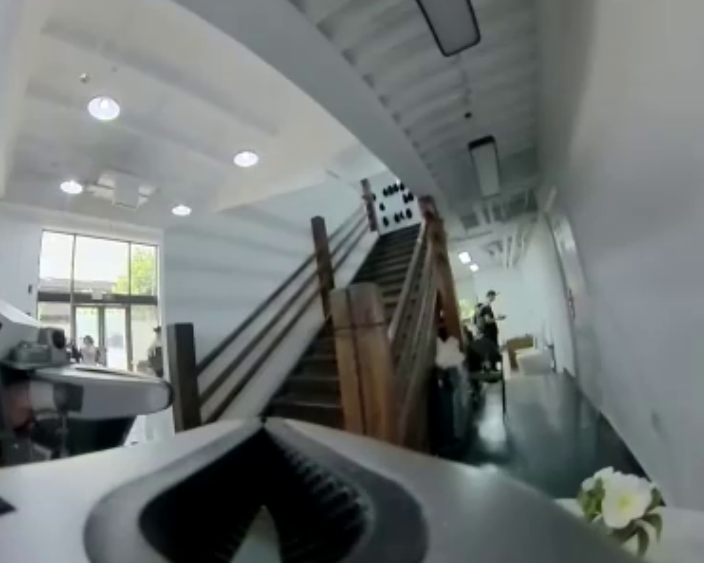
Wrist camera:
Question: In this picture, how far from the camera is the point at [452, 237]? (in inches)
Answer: Around 198.3 inches.

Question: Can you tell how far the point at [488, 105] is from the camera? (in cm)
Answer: Approximately 203.3 centimeters.

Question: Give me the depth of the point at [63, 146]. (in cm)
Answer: That's 339.5 centimeters.

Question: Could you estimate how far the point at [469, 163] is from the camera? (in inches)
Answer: Around 115.3 inches.

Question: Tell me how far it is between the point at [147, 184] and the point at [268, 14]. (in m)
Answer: I get 6.315 meters.

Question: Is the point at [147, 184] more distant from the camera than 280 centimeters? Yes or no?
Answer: Yes

